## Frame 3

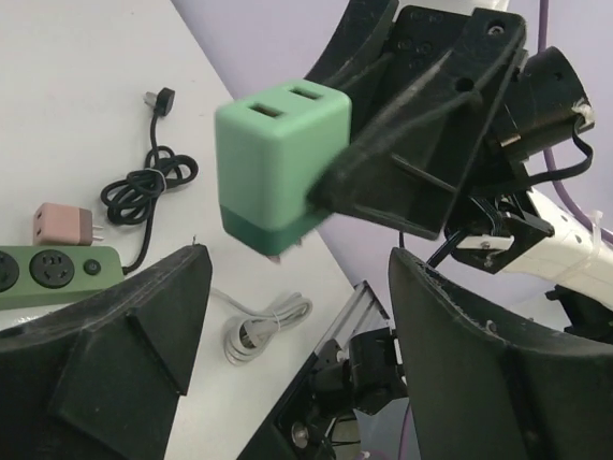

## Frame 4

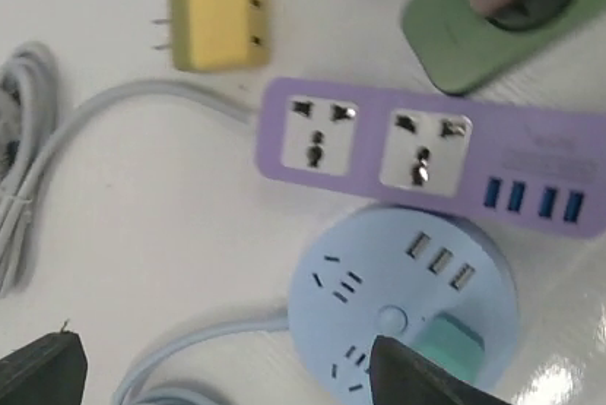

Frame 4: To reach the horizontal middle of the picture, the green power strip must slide left.
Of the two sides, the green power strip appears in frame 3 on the left.
